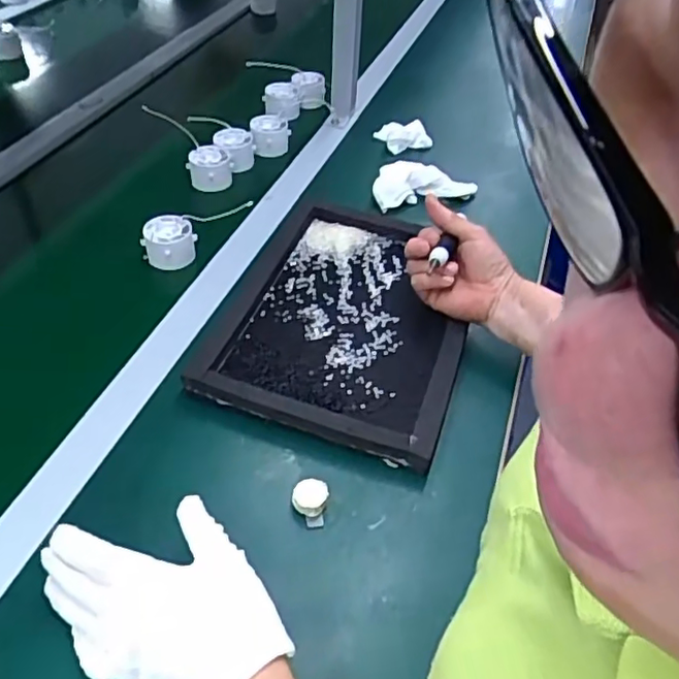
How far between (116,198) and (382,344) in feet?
1.437

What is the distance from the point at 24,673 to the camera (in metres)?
0.382

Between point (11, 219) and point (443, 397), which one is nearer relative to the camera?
point (443, 397)

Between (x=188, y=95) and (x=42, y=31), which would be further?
(x=42, y=31)

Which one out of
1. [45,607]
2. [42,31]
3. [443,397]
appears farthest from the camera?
[42,31]

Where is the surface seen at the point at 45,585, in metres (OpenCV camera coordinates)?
(-0.190, 0.159, 0.410)

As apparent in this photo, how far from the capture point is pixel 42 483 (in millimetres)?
483

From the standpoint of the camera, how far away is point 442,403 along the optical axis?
1.790ft

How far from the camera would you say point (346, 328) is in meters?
0.614

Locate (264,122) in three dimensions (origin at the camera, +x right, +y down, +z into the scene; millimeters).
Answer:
(-104, -303, 885)

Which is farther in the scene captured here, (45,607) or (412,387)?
(412,387)

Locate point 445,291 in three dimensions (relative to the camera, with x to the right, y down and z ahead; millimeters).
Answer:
(101, -46, 608)

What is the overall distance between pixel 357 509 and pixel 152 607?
0.560ft

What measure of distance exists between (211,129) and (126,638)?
2.193ft

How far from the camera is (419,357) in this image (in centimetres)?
59.0

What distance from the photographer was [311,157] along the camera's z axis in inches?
34.75

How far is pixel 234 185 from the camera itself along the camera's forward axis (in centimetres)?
84.7

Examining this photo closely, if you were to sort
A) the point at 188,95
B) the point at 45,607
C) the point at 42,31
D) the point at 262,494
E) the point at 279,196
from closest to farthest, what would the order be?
the point at 45,607, the point at 262,494, the point at 279,196, the point at 188,95, the point at 42,31

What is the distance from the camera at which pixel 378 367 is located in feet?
1.914

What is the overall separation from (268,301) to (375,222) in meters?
0.191

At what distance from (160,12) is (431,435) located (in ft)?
4.296

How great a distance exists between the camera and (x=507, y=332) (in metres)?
0.593

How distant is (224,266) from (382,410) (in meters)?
0.258
